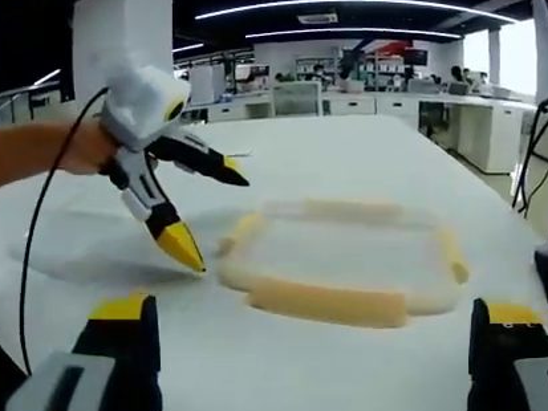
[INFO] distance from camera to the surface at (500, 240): 0.218 m.
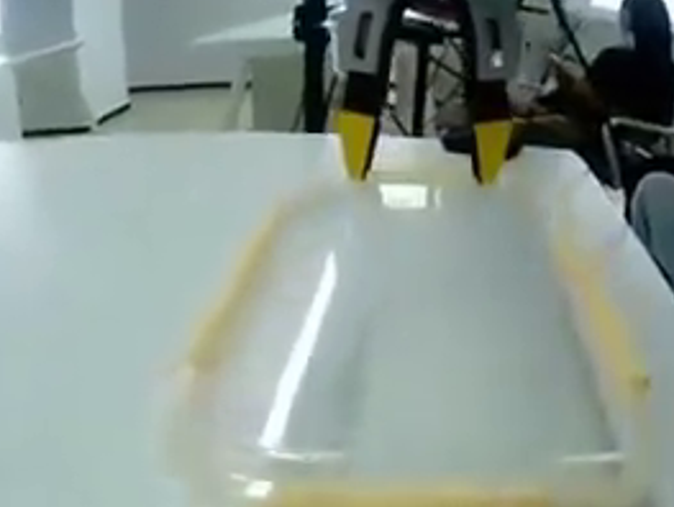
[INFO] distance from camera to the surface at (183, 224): 0.447 m.
